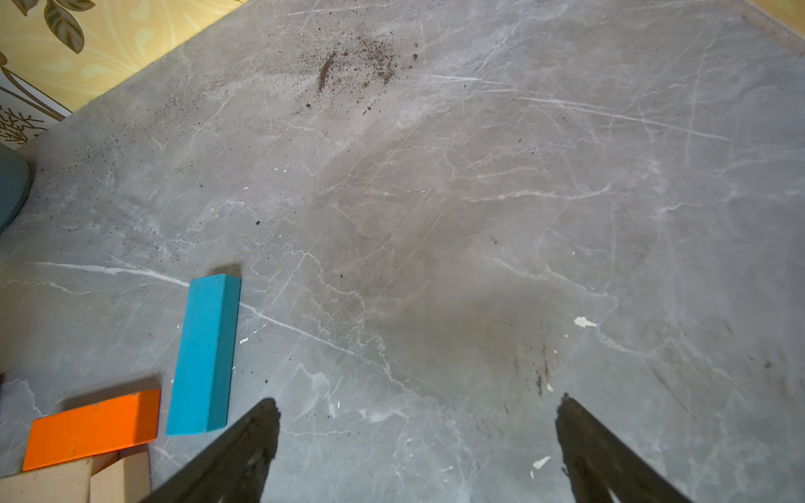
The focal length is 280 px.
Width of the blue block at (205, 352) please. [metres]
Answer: 0.035 m
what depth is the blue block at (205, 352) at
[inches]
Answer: 7.1 in
